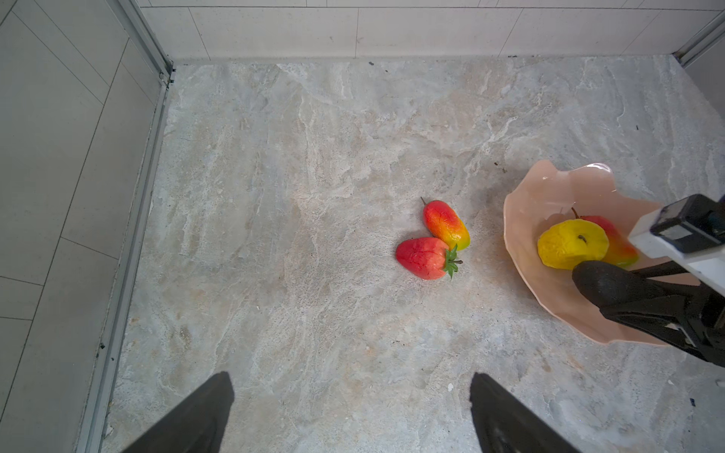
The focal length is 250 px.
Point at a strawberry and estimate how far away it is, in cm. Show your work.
Location: (421, 258)
Edges: (396, 258), (455, 258)
Apparent size = 455 − 396 = 59 px
Actual size ≈ 8.3 cm
Depth = focal length × actual size ÷ apparent size = 250 × 8.3 ÷ 59 = 35.2 cm
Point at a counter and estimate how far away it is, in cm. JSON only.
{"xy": [313, 157], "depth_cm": 42.4}
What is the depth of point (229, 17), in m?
0.45
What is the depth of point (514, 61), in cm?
54.3
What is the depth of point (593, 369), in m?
0.34
